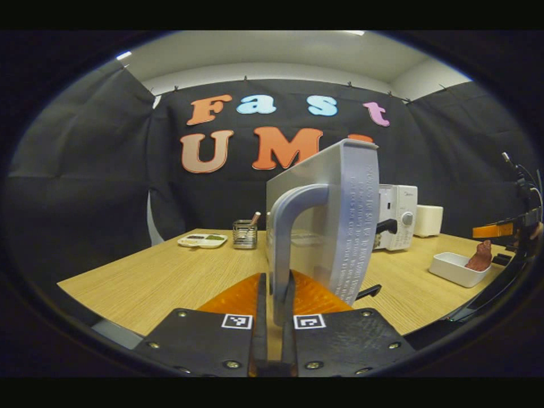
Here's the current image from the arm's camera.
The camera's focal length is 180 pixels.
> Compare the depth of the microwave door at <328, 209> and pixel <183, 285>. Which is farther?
Pixel <183, 285>
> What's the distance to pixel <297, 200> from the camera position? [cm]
Roughly 11.5 cm
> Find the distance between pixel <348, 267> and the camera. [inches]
Roughly 4.6 in
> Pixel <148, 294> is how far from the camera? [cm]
Roughly 22.5 cm
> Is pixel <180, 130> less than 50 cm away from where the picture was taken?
No
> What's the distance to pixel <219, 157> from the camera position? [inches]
Roughly 37.6 in
